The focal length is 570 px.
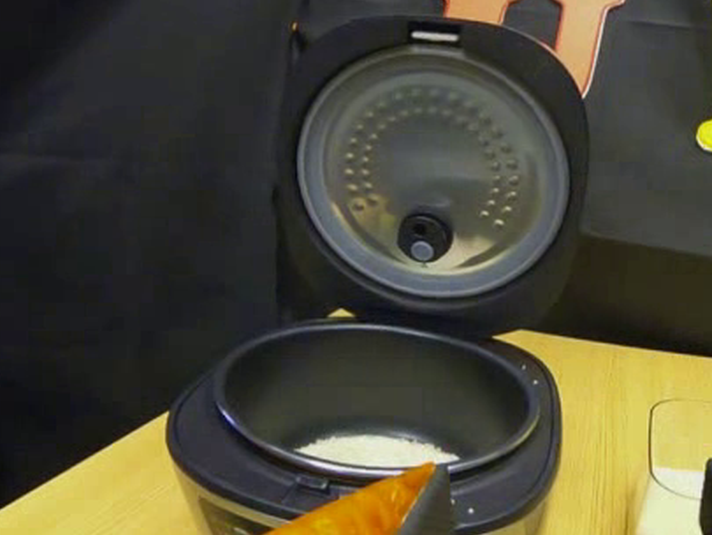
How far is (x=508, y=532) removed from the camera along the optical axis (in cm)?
21.1

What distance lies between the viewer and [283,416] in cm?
35.8

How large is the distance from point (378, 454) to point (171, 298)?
0.698 m

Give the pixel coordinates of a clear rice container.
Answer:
(675, 525)

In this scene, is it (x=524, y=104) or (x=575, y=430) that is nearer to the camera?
(x=524, y=104)

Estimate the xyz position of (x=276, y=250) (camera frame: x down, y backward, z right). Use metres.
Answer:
(-0.033, -1.038, -0.150)

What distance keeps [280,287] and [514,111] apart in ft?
2.531

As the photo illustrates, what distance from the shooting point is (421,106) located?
13.55 inches

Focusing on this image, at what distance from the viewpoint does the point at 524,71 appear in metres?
0.296

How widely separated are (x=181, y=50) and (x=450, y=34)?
2.328 ft

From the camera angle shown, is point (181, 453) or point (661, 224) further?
point (661, 224)

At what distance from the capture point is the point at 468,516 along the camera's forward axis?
20.7 cm

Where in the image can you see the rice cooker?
(363, 461)

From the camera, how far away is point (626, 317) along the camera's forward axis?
2.415 ft

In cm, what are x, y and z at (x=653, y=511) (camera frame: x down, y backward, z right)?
(18.2, -28.8, 17.1)

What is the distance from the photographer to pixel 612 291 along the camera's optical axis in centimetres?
73.4

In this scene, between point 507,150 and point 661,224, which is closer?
point 507,150

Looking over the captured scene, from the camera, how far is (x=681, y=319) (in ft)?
2.269
